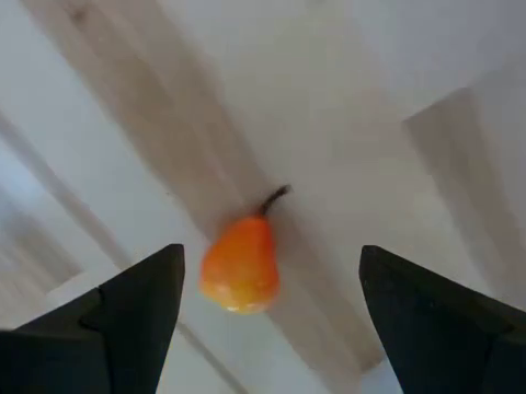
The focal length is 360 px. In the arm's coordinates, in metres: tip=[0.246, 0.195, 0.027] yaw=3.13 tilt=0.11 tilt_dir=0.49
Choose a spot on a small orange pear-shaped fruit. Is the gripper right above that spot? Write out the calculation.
Small orange pear-shaped fruit: pixel (242, 263)
Where the gripper would land: (275, 209)
Error right in the image ~ -0.011 m
Error up in the image ~ -0.012 m
Image right, in the arm's axes = (cos(yaw), sin(yaw)) = (cos(3.13), sin(3.13)) = (-1.000, 0.012)
Image up, in the arm's axes = (-sin(yaw), cos(yaw)) = (-0.012, -1.000)
Move = error right * image right + error up * image up = -0.011 * (-1.000, 0.012) + (-0.012) * (-0.012, -1.000) = (0.011, 0.012) m
Target = tip + move = (0.246, 0.195) + (0.011, 0.012) = (0.257, 0.207) m
Distance to move = sqrt(0.011**2 + 0.012**2) = 0.016 m
Lined up (within 0.02 m)? 0.016 < 0.02, so yes
